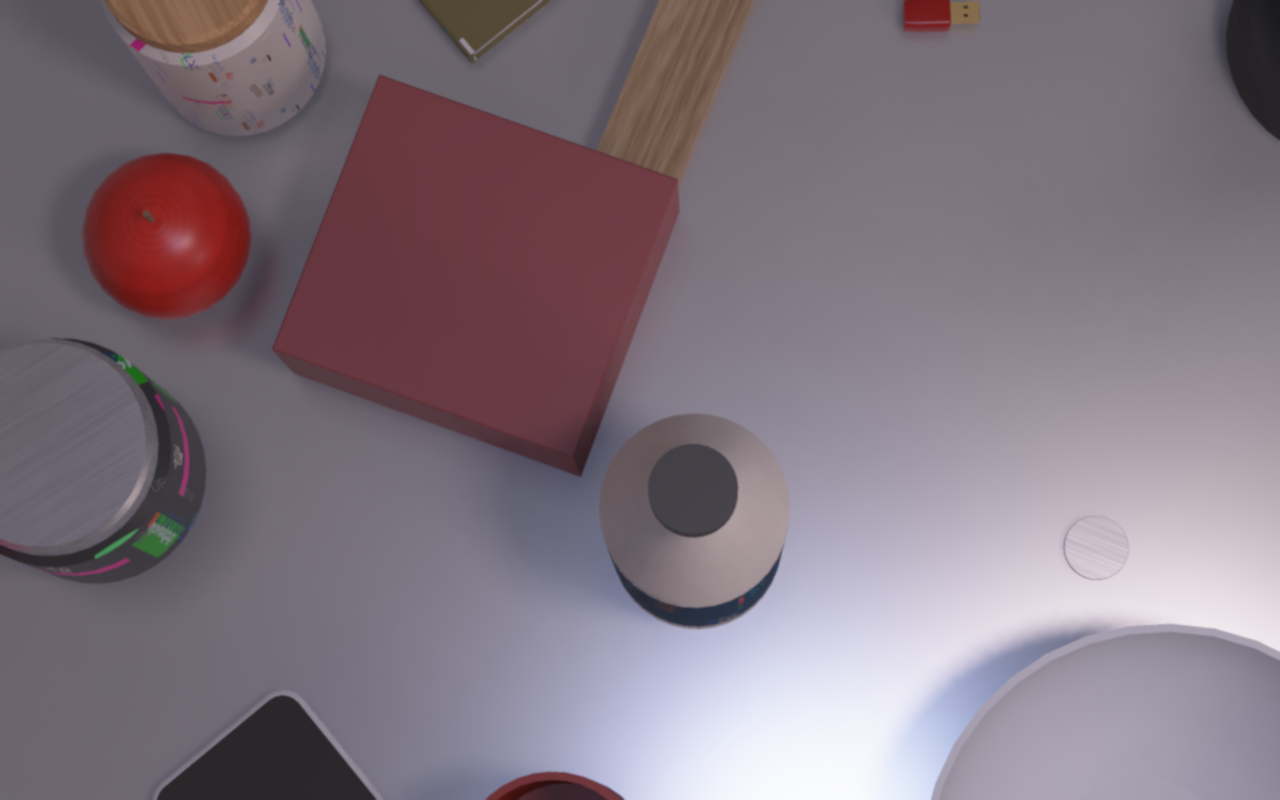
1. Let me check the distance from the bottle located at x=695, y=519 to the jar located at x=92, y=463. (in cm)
23.8
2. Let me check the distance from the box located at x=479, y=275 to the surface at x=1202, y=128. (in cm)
30.1
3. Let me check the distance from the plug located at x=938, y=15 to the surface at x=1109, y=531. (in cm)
21.9
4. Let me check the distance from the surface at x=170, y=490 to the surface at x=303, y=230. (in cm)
13.7
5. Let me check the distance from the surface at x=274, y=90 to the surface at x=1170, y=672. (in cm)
41.2
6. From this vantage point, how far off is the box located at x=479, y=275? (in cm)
105.0
